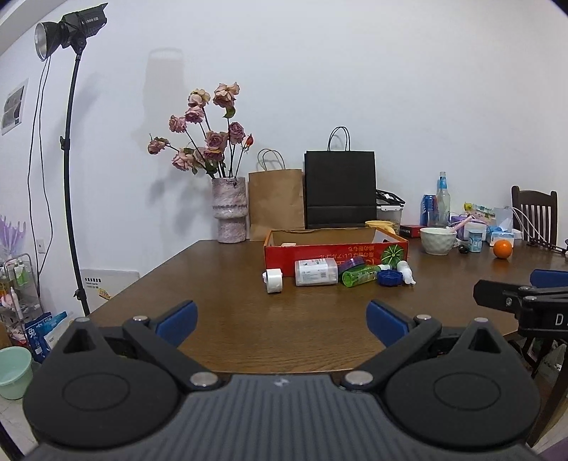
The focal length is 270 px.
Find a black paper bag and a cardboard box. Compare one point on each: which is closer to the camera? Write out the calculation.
Black paper bag: pixel (340, 197), depth ≈ 91.6 cm
Cardboard box: pixel (350, 247), depth ≈ 56.1 cm
Comparison: 56.1 < 91.6
Closer: cardboard box
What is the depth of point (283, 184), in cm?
96.8
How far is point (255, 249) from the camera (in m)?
0.86
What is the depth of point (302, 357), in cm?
29.2
